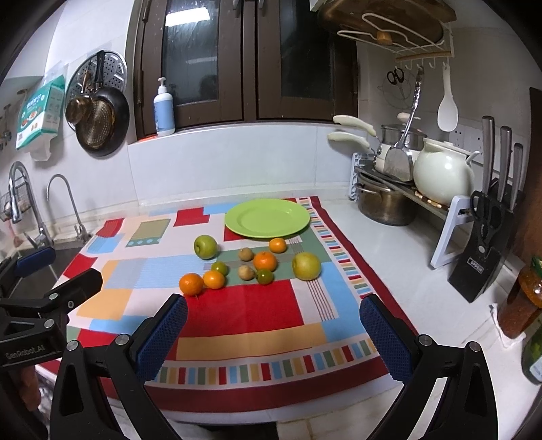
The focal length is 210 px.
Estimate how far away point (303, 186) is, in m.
0.66
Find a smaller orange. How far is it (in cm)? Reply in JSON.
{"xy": [213, 278], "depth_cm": 33.0}
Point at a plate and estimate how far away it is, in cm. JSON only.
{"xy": [258, 217], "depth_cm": 55.9}
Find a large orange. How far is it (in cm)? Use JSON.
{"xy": [264, 260], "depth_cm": 36.4}
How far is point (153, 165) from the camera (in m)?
0.54
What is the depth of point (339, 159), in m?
0.63
